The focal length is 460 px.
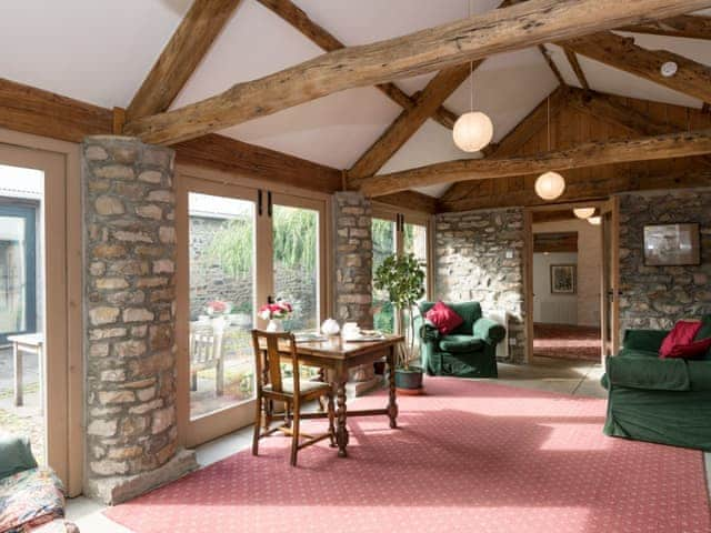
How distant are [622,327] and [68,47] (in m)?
6.36

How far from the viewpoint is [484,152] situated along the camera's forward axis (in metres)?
6.74

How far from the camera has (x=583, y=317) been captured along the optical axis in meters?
10.7

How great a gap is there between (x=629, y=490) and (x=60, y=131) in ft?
13.8

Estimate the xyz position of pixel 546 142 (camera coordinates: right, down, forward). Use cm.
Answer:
(272, -177, 659)

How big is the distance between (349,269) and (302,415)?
78.0 inches

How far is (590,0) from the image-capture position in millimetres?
1732

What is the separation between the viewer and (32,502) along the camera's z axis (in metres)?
1.81

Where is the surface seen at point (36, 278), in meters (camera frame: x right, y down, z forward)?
(-1.96, 0.07, 2.82)

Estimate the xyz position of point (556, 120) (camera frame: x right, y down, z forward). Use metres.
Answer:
(2.83, -2.06, 6.50)

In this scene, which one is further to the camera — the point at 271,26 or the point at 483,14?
the point at 271,26

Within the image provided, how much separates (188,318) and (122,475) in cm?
120

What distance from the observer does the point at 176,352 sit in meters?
3.42

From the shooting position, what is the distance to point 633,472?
126 inches

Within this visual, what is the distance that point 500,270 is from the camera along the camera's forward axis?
23.3ft

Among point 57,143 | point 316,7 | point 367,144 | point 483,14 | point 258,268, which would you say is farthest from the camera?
point 367,144

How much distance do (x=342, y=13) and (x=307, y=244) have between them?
7.43ft

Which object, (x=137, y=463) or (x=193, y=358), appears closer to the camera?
(x=137, y=463)

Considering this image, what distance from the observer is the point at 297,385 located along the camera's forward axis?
3.36 metres

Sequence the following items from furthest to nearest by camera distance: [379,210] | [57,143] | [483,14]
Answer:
[379,210] → [57,143] → [483,14]

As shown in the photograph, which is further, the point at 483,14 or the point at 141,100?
the point at 141,100

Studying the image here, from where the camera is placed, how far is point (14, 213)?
274 cm

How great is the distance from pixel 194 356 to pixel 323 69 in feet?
8.31
